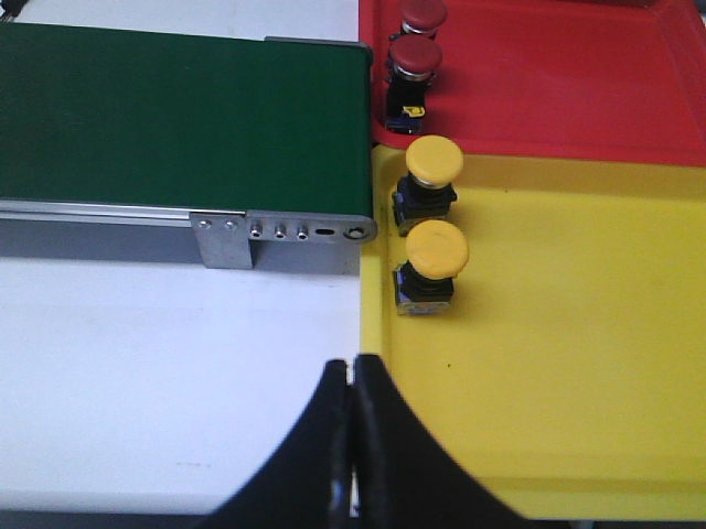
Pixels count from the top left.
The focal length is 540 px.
Give me the range from the camera to the red tray @ (551, 76). Use a full sentence.
Answer: From where the picture was taken, the red tray @ (551, 76) is about 501 mm away.
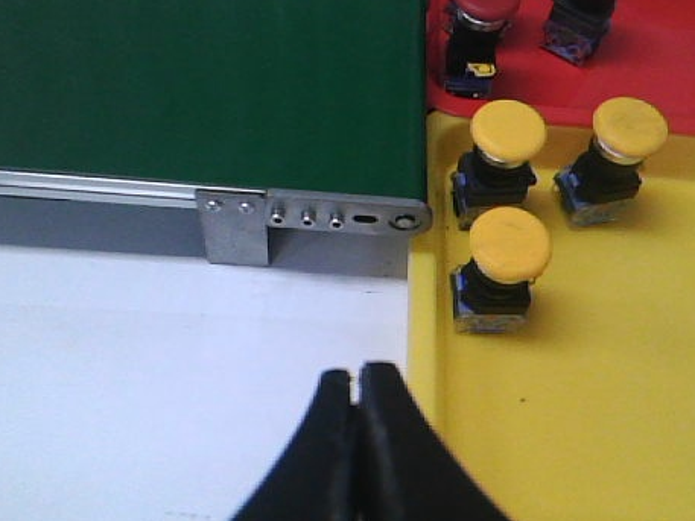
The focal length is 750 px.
Give me the range from the camera to the spot at (391, 497). Use a full sentence.
Answer: From where the picture was taken, the spot at (391, 497) is about 79 mm away.
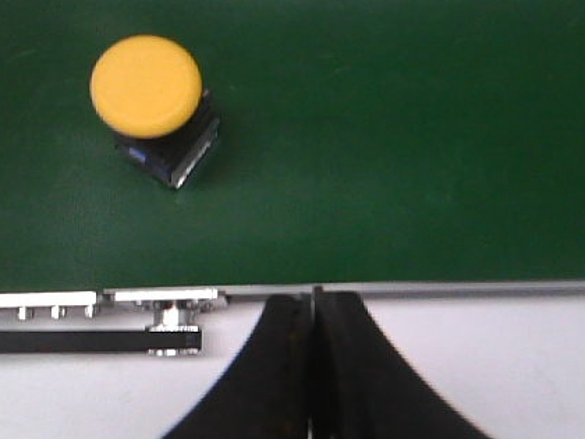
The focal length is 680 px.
Give me the range from the camera to the spot at (220, 379). Use a full sentence.
Answer: From where the picture was taken, the spot at (220, 379) is about 90 mm away.
